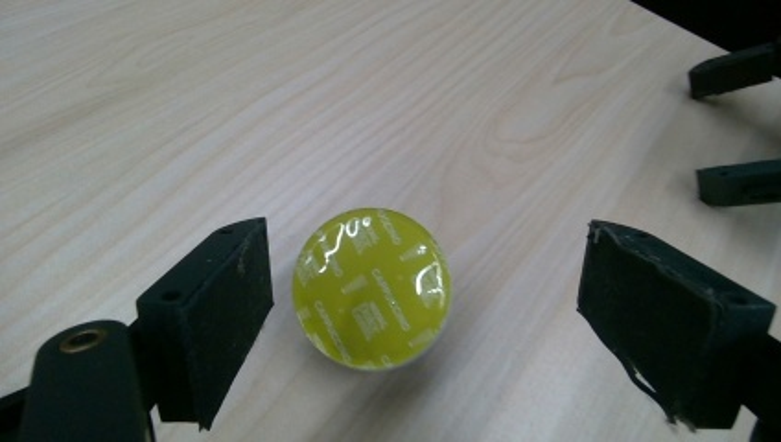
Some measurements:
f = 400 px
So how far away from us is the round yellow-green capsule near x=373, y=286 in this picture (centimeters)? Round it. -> about 13 centimeters
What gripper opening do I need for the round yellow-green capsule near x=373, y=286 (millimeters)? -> about 53 millimeters
